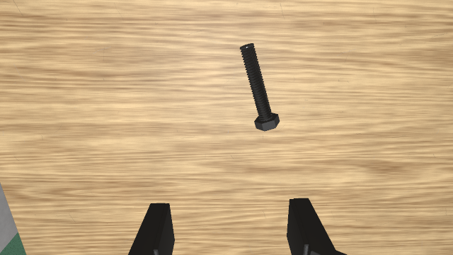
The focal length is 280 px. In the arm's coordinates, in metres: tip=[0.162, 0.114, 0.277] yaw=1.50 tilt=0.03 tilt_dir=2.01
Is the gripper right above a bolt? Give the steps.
Bolt: at (258, 90)
Spot straight below the gripper: (220, 93)
Error right in the picture ≈ 0.041 m
Error up in the picture ≈ 0.008 m
Picture right, in the arm's axes = (cos(yaw), sin(yaw)) = (cos(1.50), sin(1.50)) = (0.071, 0.997)
Picture up, in the arm's axes = (-sin(yaw), cos(yaw)) = (-0.997, 0.071)
Move = error right × picture right + error up × picture up = 0.041 × (0.071, 0.997) + 0.008 × (-0.997, 0.071) = (-0.005, 0.041) m
Goal = tip + move = (0.162, 0.114) + (-0.005, 0.041) = (0.157, 0.155) m
Distance to move = √((-0.005)² + 0.041²) = 0.041 m
Lined up (within 0.02 m)? 0.041 ≥ 0.02, so no
